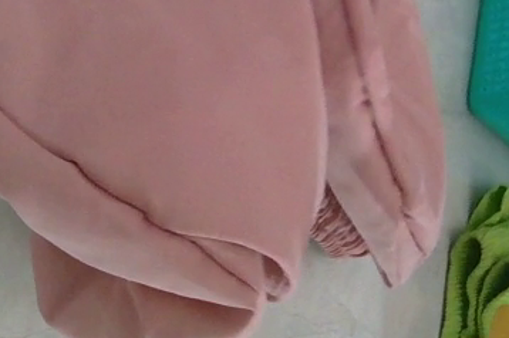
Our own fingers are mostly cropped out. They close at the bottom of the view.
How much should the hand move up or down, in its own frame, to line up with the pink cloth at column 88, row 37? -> 1.3cm up
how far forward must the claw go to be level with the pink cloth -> 12.2cm
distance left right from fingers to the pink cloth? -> 4.2cm to the left
